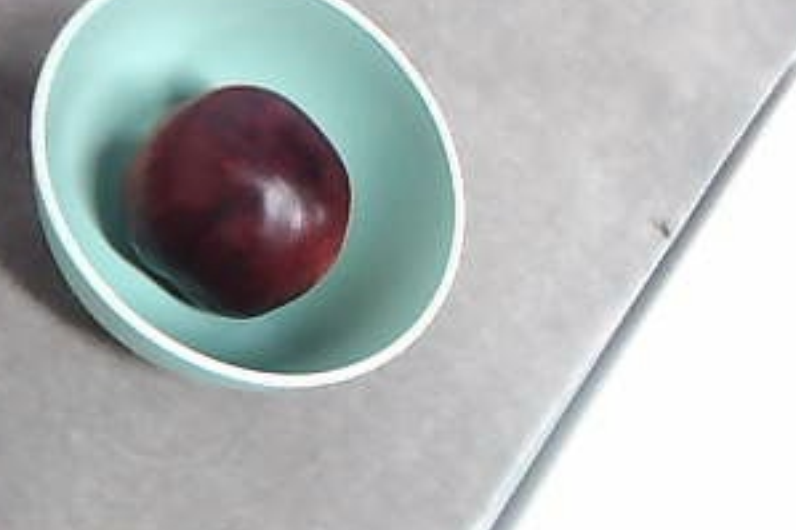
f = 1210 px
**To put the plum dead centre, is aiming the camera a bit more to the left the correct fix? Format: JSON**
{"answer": "yes"}

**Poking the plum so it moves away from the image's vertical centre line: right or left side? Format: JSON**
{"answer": "right"}

